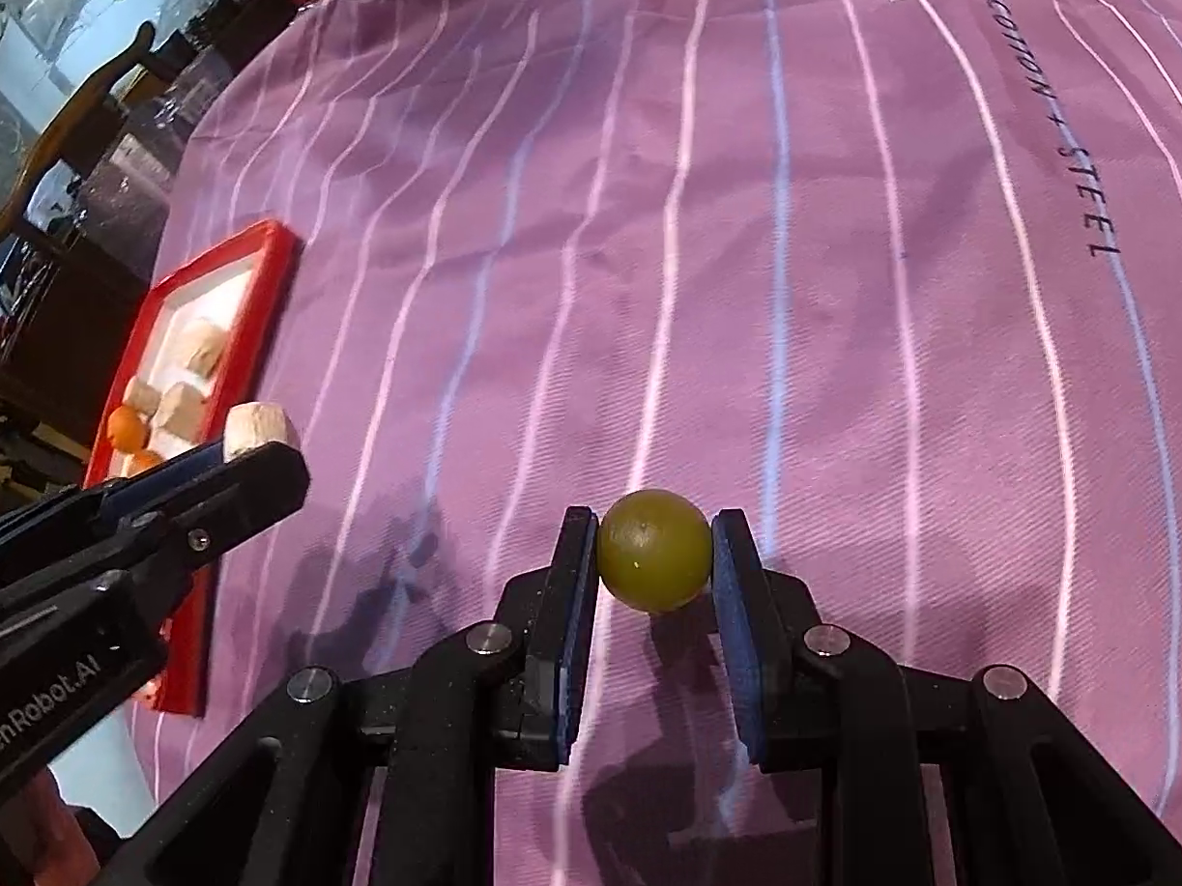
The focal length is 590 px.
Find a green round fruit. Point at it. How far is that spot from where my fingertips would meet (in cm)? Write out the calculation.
Where the fingertips would meet: pixel (652, 534), depth ≈ 12.9 cm
Green round fruit: pixel (654, 534), depth ≈ 10.9 cm
Forward = object depth − fingertip depth = 10.9 − 12.9 = -2.0 cm
Right of the fingertips ≈ 0.0 cm
Down from the fingertips ≈ -0.6 cm
Total distance = √(forward² + right² + down²) = √((-2.0)² + 0.0² + (-0.6)²) = 2.1 cm
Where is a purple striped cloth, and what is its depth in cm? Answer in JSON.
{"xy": [730, 203], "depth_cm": 22.7}
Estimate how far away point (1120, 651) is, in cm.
11.1
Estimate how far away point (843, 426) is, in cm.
17.2
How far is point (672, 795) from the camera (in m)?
0.13
